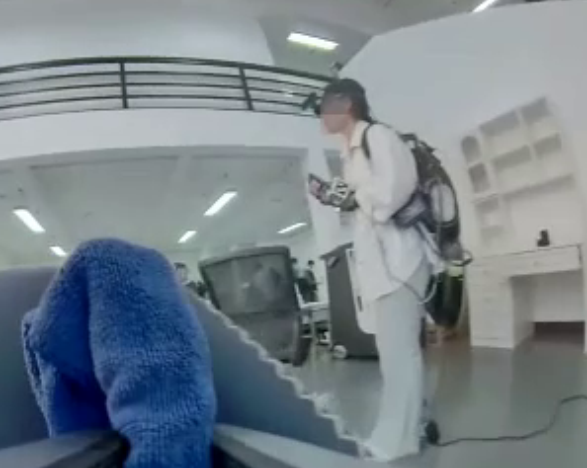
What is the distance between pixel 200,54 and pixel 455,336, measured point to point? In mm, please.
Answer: 4433 mm
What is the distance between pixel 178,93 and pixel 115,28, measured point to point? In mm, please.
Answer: 1339 mm
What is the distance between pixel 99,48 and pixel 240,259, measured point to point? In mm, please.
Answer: 3529 mm
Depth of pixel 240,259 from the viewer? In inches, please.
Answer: 56.5 in
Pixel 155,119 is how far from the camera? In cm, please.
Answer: 290.9 cm
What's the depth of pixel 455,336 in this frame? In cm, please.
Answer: 295.4 cm
